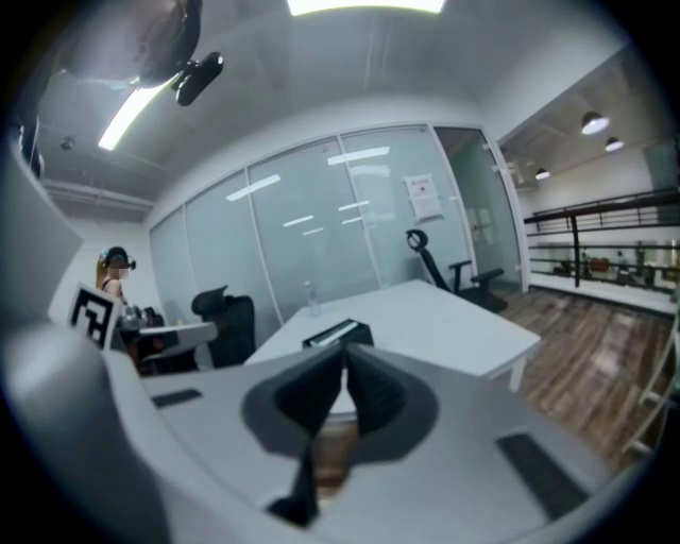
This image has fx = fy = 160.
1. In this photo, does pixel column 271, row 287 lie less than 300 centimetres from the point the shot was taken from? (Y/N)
Y
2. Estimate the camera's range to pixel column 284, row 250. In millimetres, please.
about 1535 millimetres
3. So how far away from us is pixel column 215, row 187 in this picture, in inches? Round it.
about 60 inches
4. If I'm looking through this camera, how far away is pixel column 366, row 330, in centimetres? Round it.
about 49 centimetres
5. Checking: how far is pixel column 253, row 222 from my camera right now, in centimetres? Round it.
about 153 centimetres
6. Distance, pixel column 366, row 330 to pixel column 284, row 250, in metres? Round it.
about 1.30 metres
